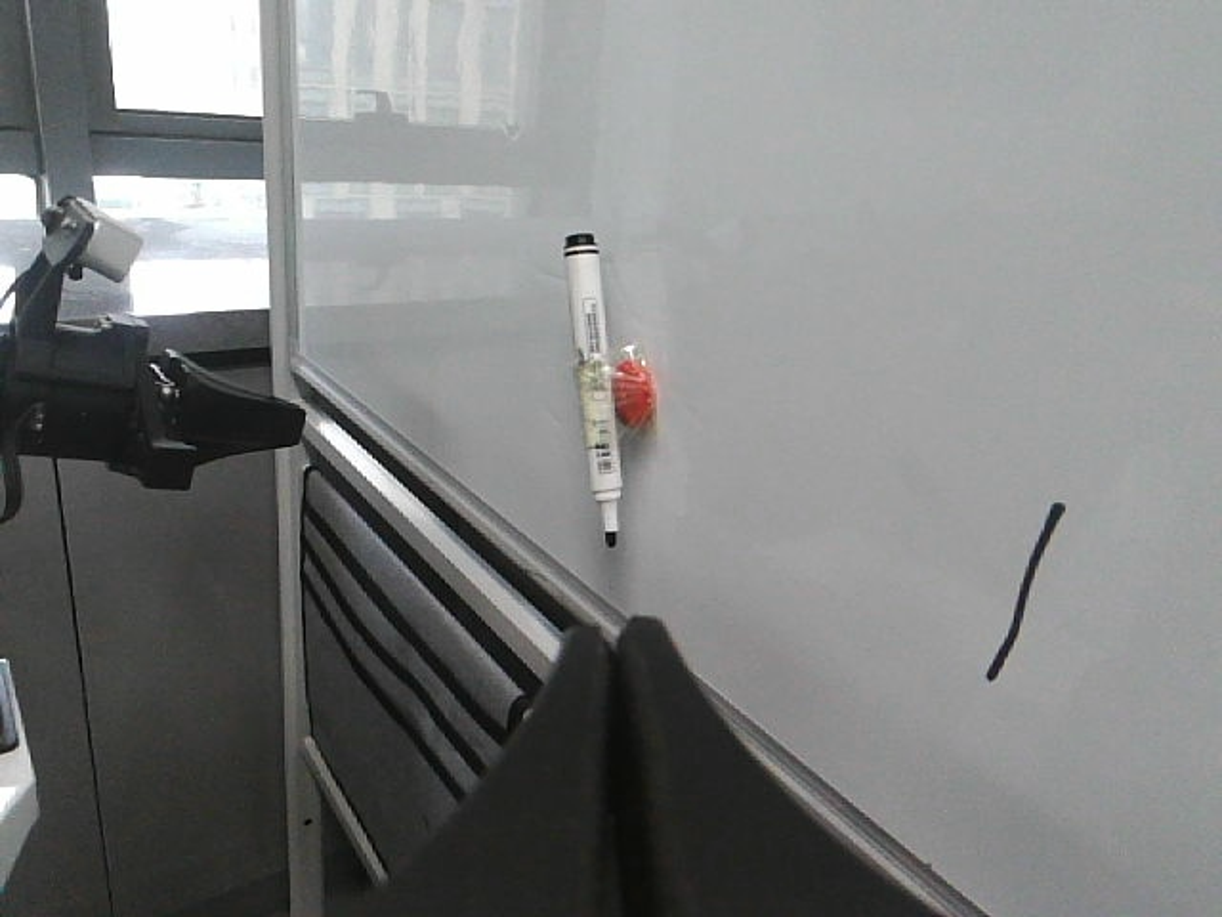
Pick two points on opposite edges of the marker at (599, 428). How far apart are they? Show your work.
Actual size ≈ 13.5 cm
Endpoints: (579, 233), (612, 544)
Apparent size = √((612 - 579)² + (544 - 233)²) = 313 px
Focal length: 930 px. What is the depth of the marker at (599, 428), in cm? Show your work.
Distance = focal length · actual size / apparent size = 930 · 13.5 / 313 = 40.1 cm
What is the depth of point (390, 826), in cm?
77.5
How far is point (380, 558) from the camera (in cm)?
72.1
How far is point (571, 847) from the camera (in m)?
0.068
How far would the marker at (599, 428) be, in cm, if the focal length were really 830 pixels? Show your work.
Distance = focal length · actual size / apparent size = 830 · 13.5 / 313 = 35.8 cm
